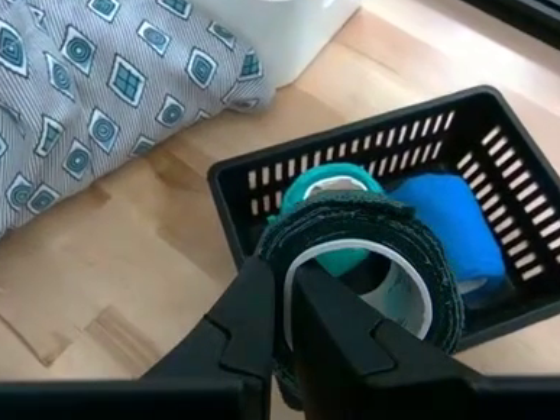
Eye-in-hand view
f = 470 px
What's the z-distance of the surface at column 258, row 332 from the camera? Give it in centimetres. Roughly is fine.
About 7 cm from the camera.
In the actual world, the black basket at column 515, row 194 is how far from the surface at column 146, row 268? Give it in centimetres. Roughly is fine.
I get 20 cm.
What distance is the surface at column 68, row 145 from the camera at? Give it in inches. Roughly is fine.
Somewhere near 9 in.
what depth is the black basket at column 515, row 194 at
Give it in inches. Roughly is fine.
Depth: 10 in.
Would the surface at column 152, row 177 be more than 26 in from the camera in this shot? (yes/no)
No
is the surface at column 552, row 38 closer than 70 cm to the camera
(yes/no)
Yes
